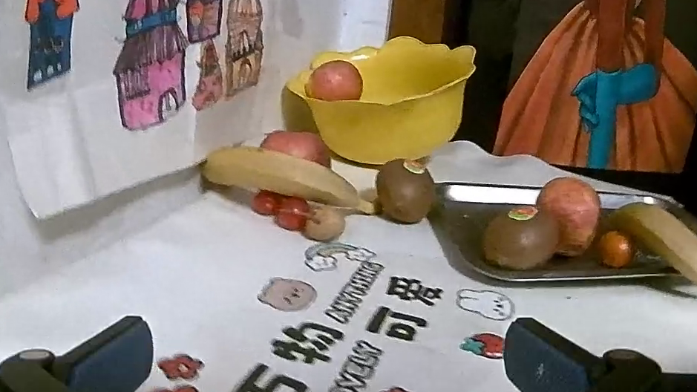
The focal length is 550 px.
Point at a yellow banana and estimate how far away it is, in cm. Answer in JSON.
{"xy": [659, 231], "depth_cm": 38.3}
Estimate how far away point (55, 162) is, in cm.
30.4
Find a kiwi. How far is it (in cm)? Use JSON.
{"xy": [519, 237], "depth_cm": 37.8}
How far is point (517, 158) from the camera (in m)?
0.73
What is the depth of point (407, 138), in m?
0.59
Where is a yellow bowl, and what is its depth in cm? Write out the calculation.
Pixel: (407, 110)
Opposite edges: (313, 118), (464, 85)
Size in the image = sqrt((464 - 313)^2 + (118 - 85)^2) = 155 px
True size: about 16.9 cm
Depth = focal length * true size / size in the image = 550 * 16.9 / 155 = 60.0 cm
